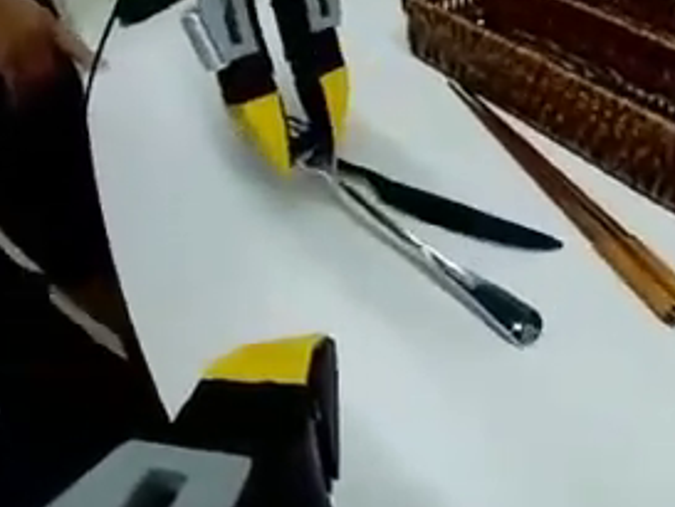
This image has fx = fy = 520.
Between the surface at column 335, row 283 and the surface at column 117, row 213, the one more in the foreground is the surface at column 335, row 283.
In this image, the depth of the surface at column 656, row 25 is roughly 371 millimeters.
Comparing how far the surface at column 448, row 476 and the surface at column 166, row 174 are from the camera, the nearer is the surface at column 448, row 476.
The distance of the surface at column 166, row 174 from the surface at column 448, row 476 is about 303 millimeters.
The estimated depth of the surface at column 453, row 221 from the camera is 307 millimeters.
